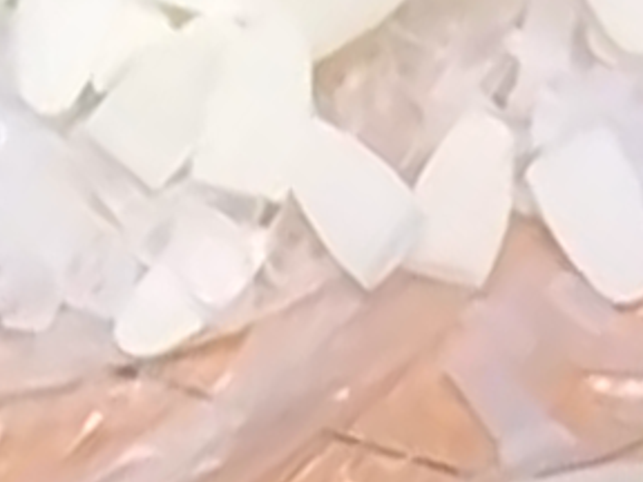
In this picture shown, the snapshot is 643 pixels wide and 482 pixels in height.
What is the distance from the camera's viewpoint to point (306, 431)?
40.2 centimetres

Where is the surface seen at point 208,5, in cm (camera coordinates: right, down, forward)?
(-2.8, -5.8, 43.3)

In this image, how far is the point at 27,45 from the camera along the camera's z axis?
0.44 m

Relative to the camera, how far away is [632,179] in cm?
41.7

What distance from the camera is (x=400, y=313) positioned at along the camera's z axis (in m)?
0.42

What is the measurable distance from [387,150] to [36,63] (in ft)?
0.29

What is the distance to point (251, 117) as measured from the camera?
1.378ft

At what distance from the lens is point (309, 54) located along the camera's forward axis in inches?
16.64

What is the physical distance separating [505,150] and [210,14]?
8.0 cm

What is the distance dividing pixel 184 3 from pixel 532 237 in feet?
0.34

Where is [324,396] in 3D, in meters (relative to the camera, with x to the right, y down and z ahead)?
(0.001, 0.036, 0.405)

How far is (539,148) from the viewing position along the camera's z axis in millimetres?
430

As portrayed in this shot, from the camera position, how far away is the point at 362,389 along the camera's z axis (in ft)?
1.32

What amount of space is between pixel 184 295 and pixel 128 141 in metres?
0.04

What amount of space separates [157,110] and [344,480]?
101 millimetres

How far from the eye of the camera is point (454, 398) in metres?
0.41

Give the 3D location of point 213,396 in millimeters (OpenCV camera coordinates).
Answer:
(-26, 37, 422)

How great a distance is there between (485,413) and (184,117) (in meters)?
0.10
